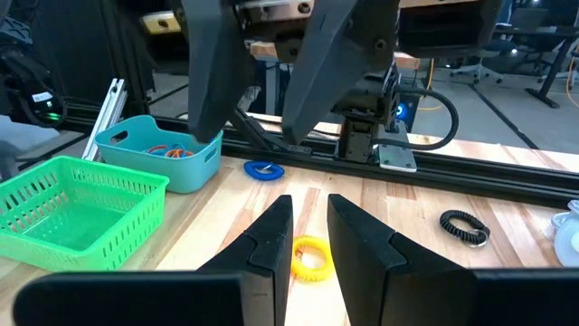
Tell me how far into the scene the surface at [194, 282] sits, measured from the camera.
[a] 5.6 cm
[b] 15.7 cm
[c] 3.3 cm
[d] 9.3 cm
c

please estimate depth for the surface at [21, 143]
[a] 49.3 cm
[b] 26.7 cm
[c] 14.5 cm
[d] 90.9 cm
a

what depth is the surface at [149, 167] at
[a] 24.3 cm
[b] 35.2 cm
b

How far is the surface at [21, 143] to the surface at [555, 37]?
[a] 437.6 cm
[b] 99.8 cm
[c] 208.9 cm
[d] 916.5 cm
a

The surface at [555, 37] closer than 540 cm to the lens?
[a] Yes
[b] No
a

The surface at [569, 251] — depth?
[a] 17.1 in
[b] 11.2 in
b

